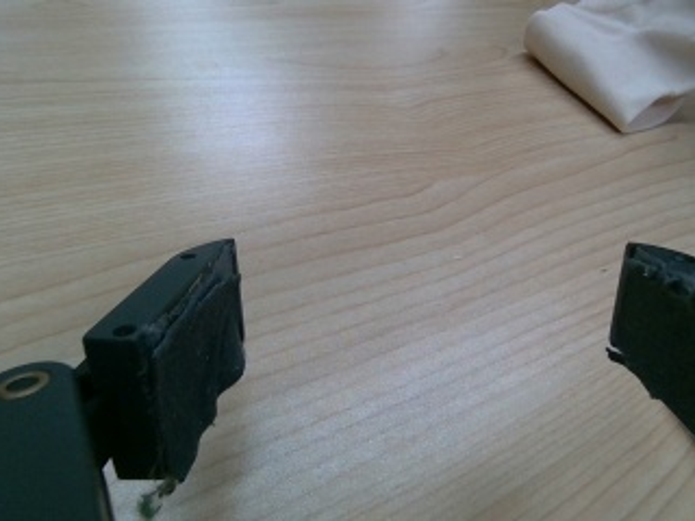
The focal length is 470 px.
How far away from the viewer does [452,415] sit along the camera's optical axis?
121 millimetres

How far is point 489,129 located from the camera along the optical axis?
0.688ft

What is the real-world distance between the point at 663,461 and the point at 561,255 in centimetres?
7.2

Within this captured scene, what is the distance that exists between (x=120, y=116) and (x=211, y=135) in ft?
0.108

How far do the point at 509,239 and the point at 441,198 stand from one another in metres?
0.029

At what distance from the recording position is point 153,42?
21.1cm

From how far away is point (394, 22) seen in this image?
0.865 ft

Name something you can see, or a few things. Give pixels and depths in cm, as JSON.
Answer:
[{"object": "folded sock", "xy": [641, 51], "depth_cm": 24.7}]

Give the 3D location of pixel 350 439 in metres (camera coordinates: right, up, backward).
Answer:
(0.001, -0.043, -0.114)

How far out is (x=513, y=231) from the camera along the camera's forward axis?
0.169 metres

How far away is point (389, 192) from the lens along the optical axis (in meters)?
0.172

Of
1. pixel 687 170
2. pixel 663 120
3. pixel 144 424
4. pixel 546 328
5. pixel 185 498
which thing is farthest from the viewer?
pixel 663 120

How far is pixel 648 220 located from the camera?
18.6 centimetres

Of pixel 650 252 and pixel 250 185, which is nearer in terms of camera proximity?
pixel 650 252

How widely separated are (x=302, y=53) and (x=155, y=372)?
197 mm

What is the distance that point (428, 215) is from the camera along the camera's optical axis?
168mm

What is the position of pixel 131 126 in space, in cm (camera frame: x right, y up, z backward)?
(-7.7, 4.8, -17.3)

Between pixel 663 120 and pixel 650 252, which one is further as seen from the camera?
pixel 663 120
